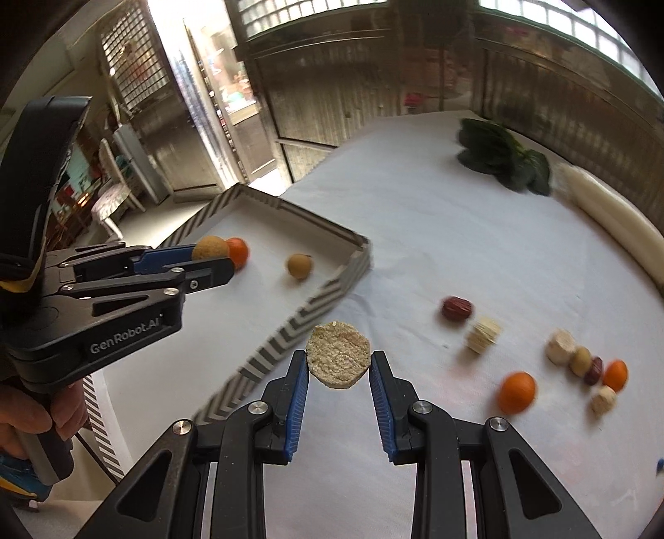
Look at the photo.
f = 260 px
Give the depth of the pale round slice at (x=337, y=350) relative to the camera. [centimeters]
11.6cm.
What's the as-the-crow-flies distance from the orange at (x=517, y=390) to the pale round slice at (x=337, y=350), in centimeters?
13.0cm.
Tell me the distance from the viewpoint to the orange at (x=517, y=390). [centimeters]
13.2cm.
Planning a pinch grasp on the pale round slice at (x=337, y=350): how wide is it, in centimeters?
3.0cm.
